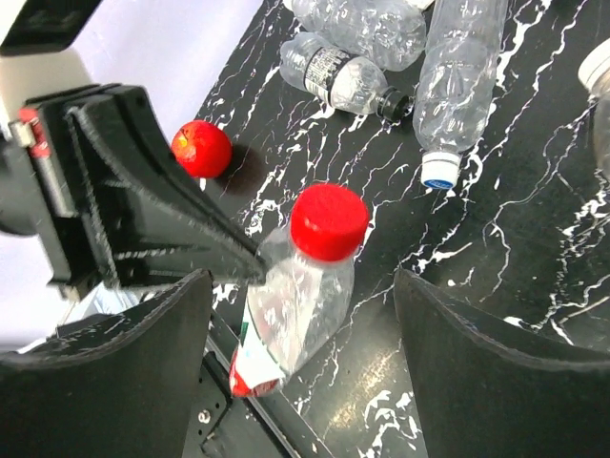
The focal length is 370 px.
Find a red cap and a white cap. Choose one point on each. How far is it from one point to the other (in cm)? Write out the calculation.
Red cap: pixel (329, 219), depth: about 14.7 cm
White cap: pixel (439, 166), depth: about 31.1 cm
Gap in the image plane: about 11.3 cm
Depth gap = 31.1 - 14.7 = 16.4 cm
Total distance = sqrt(gap in the image plane^2 + depth gap^2) = sqrt(11.3^2 + 16.4^2) = 19.9 cm
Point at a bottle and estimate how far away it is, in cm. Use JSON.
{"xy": [295, 312], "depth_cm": 17.4}
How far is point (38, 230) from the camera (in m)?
0.173
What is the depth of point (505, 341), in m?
0.079
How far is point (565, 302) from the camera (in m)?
0.277
